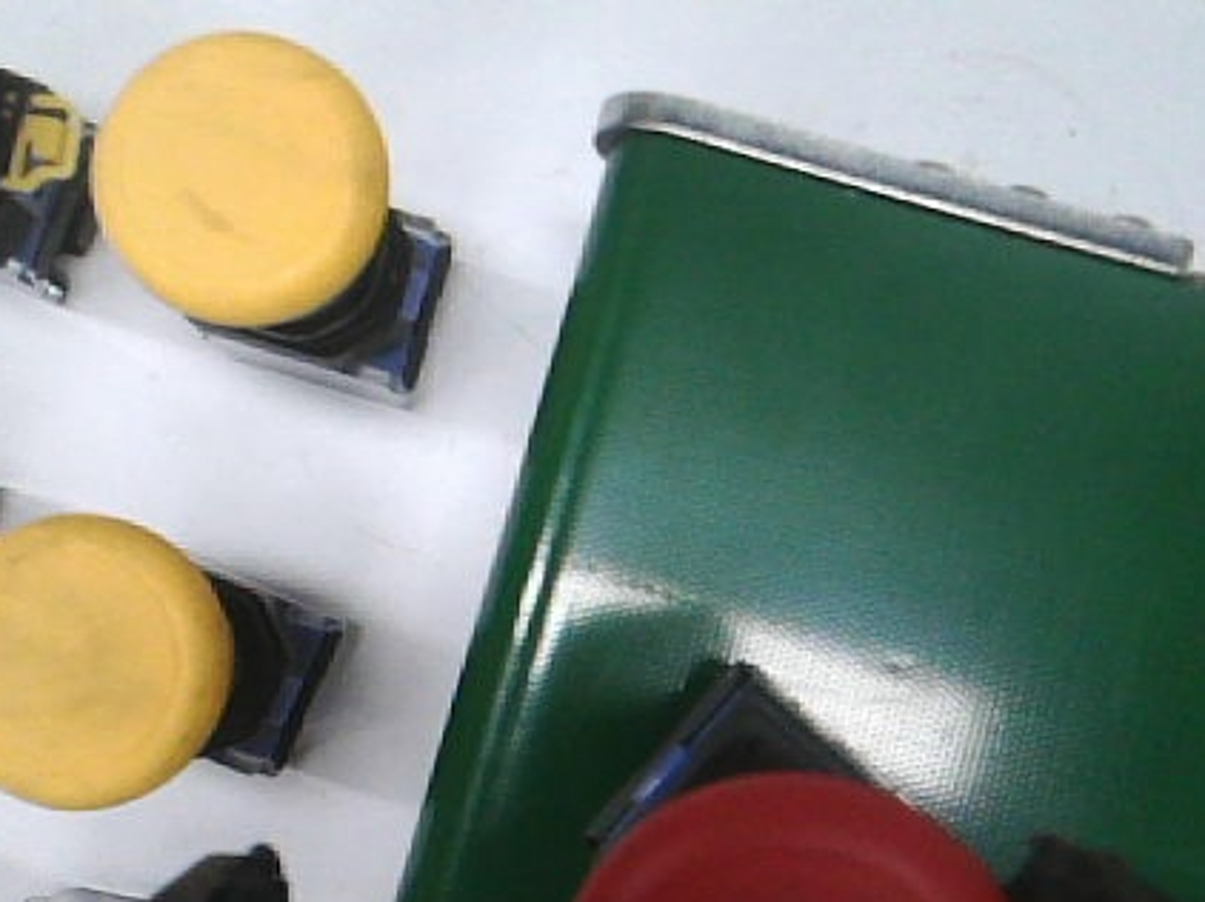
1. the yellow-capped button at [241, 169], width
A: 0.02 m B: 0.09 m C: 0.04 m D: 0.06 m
C
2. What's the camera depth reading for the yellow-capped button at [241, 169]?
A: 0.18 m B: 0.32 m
A
